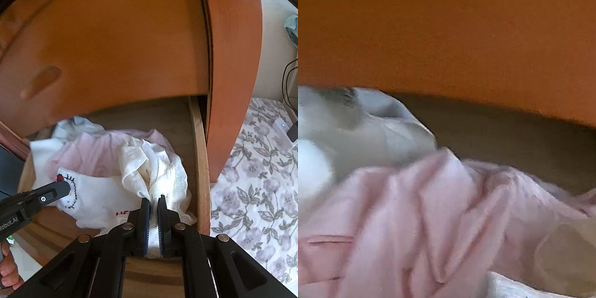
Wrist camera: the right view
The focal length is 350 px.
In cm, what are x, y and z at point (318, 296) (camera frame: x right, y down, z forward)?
(-5.2, 5.4, 12.1)

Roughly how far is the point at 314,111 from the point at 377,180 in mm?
63

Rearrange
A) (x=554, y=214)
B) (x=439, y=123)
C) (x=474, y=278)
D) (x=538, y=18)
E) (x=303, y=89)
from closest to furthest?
(x=538, y=18), (x=474, y=278), (x=303, y=89), (x=554, y=214), (x=439, y=123)

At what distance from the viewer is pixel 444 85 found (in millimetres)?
141

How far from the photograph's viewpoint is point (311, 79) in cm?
13.2

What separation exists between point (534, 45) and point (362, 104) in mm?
109

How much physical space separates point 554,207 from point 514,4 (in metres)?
0.14

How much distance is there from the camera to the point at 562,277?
0.17 meters

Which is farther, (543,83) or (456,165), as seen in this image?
(456,165)

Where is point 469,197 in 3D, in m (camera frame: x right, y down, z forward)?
(0.012, 0.025, 0.182)

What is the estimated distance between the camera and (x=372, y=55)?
127 mm

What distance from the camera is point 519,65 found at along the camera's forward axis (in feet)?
0.44

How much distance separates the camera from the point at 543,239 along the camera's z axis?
188 mm

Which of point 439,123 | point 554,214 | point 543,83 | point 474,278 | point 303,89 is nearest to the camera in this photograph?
point 543,83

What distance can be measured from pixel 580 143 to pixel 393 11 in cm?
24.2

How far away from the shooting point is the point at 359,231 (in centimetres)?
14.5

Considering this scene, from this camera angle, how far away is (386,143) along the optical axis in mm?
201

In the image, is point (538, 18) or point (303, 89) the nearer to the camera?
point (538, 18)

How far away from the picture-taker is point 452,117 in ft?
0.93

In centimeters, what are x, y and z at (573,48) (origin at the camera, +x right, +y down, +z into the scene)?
(4.7, -4.1, 12.7)

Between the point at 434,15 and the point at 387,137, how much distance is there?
97mm

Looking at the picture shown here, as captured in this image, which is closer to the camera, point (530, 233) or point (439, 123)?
point (530, 233)
